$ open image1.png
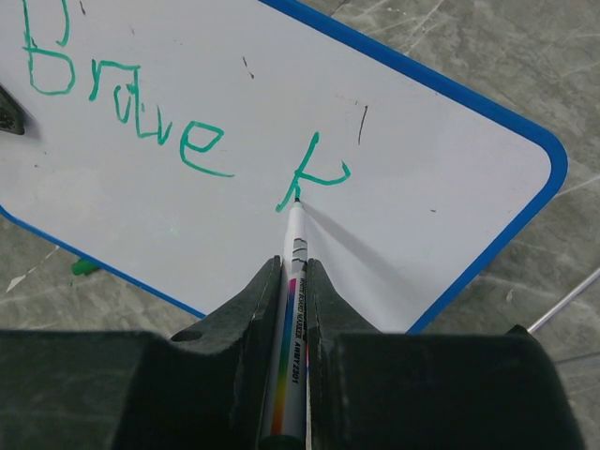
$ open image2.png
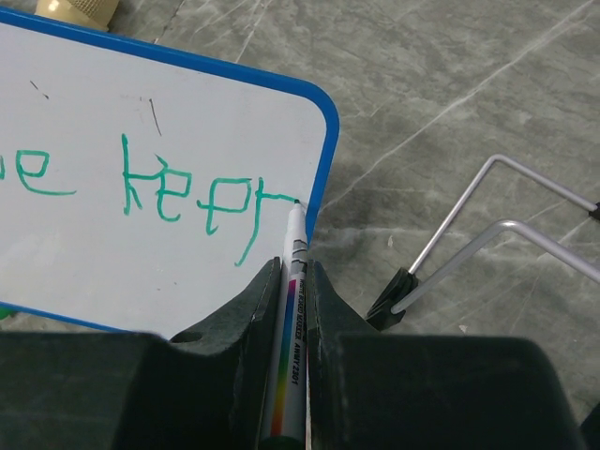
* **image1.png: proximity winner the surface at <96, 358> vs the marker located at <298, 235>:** The surface at <96, 358>.
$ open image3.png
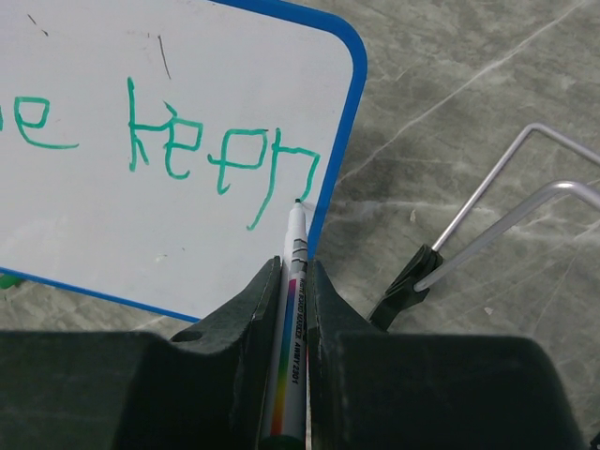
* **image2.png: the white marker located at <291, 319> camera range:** 11 cm.
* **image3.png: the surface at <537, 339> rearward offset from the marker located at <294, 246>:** 8 cm.
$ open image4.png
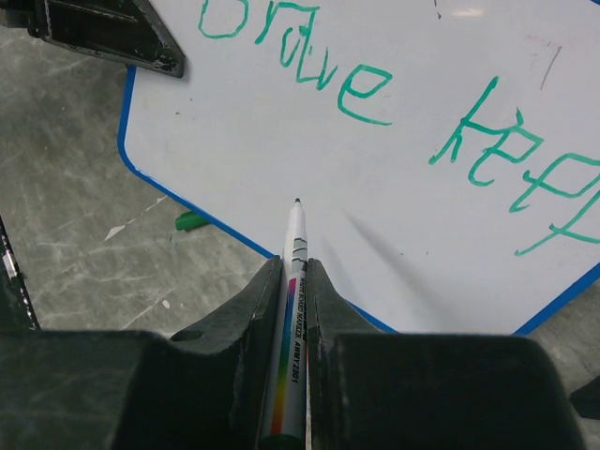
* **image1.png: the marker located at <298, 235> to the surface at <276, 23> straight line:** 9 cm.
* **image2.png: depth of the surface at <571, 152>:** 24 cm.
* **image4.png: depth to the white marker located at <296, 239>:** 16 cm.
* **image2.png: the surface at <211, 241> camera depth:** 23 cm.
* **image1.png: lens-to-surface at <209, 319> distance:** 9 cm.
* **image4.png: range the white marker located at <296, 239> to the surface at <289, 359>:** 7 cm.
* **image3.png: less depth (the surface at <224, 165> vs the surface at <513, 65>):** The surface at <224, 165>.
